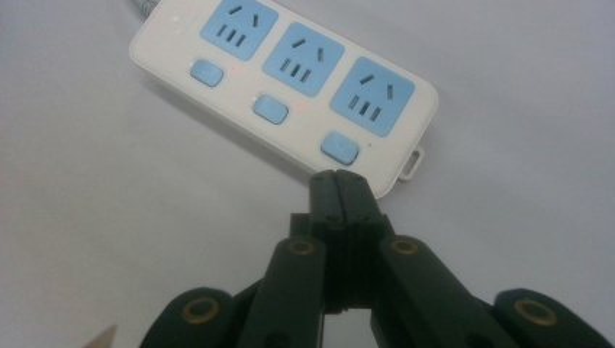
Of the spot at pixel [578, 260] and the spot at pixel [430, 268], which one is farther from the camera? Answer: the spot at pixel [578, 260]
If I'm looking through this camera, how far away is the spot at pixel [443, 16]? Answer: 19.8cm
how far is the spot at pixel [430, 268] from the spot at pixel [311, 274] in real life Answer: 2.5cm
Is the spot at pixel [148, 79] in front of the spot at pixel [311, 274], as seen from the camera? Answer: no
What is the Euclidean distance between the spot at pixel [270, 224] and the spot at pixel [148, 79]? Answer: 12.5cm
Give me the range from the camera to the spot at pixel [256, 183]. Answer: 18.9cm
